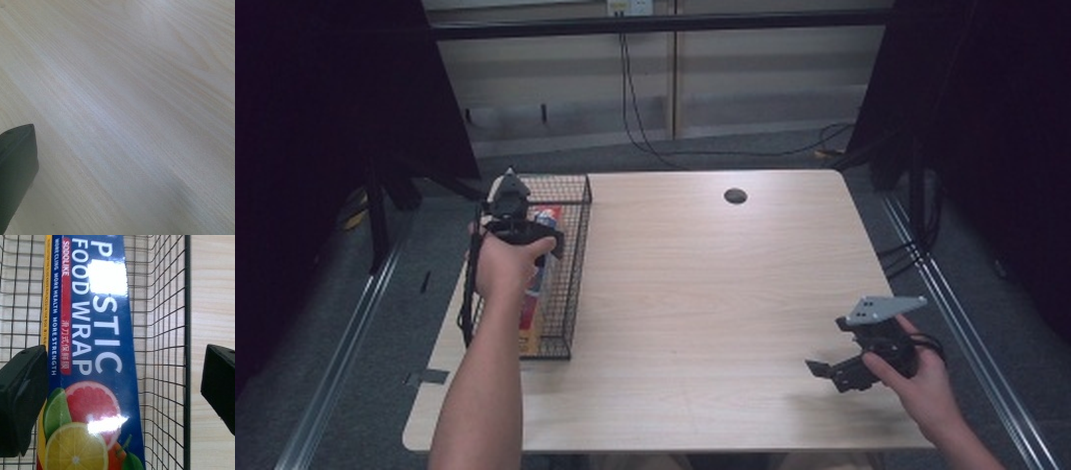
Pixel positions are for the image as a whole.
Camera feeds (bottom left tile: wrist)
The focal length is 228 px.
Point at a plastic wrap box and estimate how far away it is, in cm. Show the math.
Location: (101, 349)
Edge pixels: (47, 344), (133, 344)
Span in pixels = 133 - 47 = 86 px
Physical span ≈ 4.7 cm
Depth = focal length · physical span / span in pixels = 228 · 4.7 / 86 = 12.5 cm
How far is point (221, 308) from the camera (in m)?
0.24
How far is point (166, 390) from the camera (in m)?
0.23
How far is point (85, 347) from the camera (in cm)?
12.2
